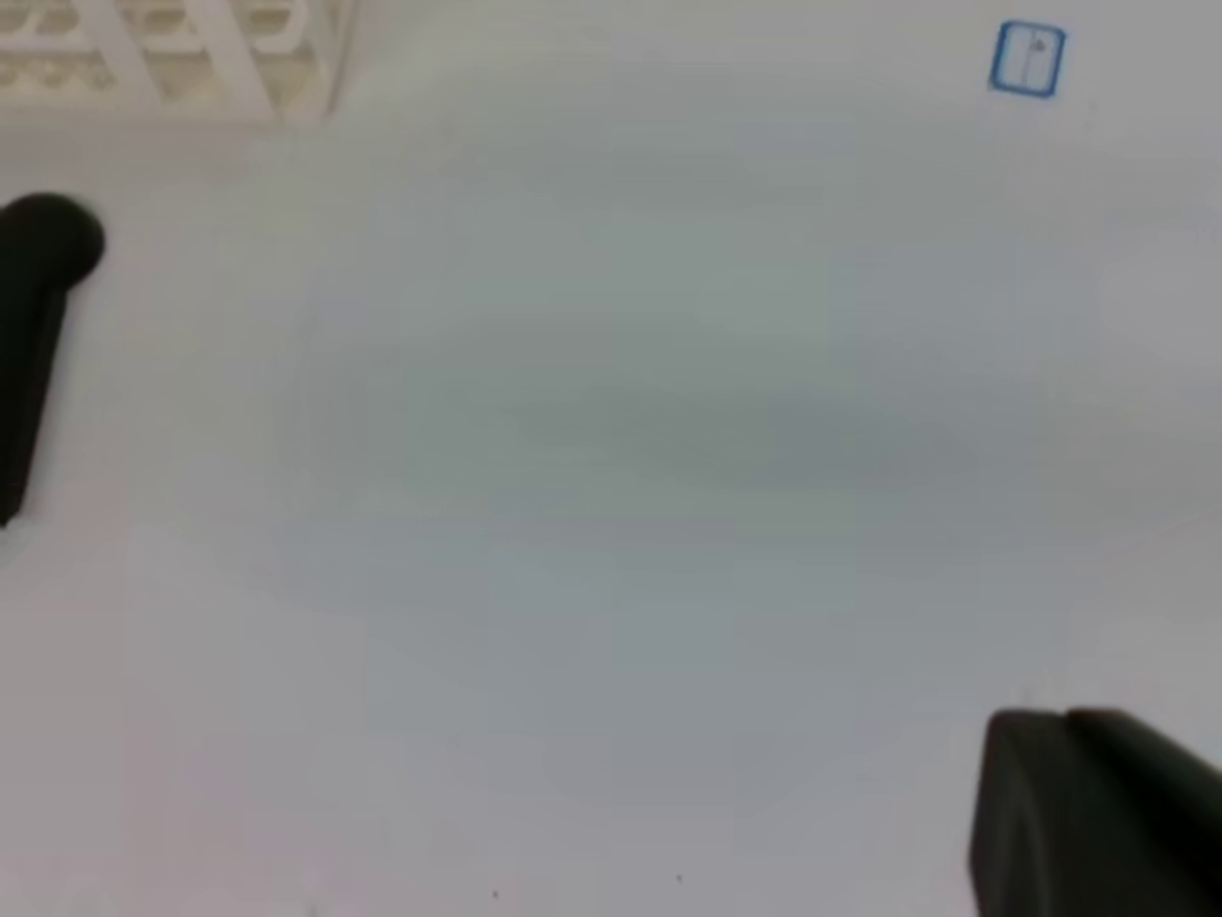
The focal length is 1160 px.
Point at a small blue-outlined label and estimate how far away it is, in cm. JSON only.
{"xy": [1028, 58], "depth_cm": 51.7}
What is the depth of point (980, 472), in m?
0.433
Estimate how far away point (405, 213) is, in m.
0.493
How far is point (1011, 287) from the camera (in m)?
0.467
